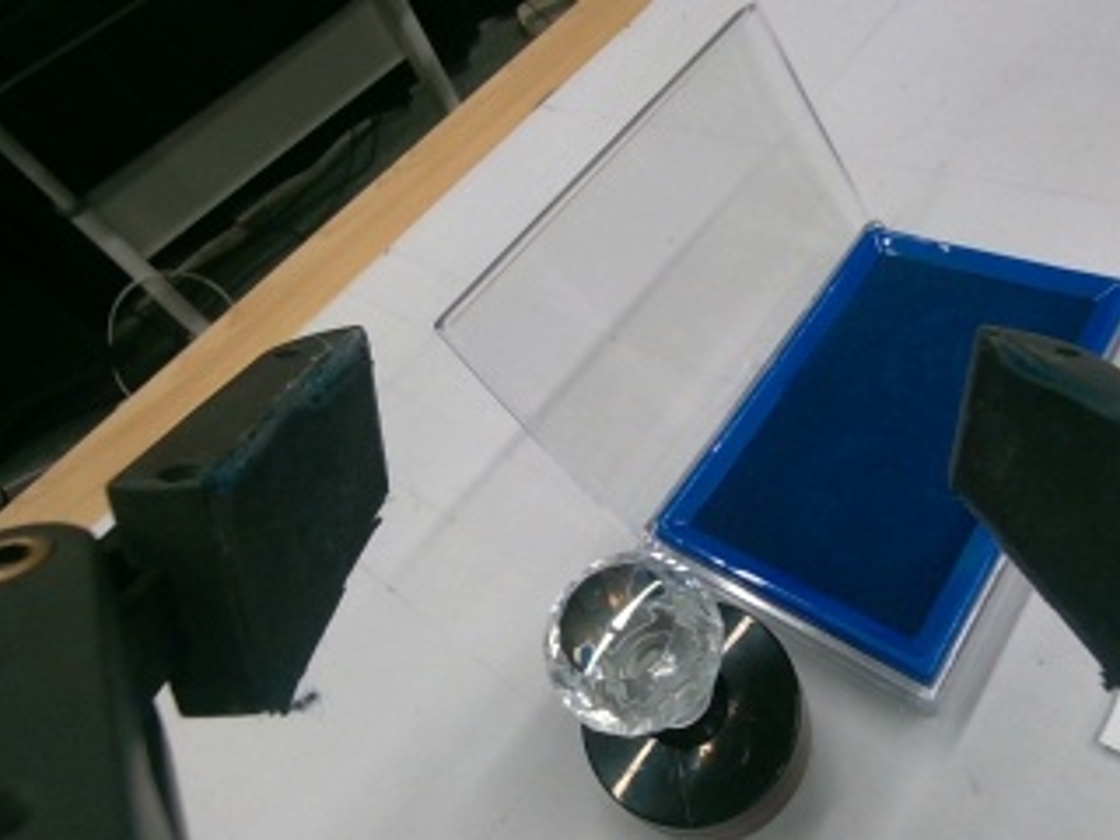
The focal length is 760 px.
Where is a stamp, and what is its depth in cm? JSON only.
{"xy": [670, 673], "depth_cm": 13.9}
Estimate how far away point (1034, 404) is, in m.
0.09
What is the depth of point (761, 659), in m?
0.18
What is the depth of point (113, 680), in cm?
5.2
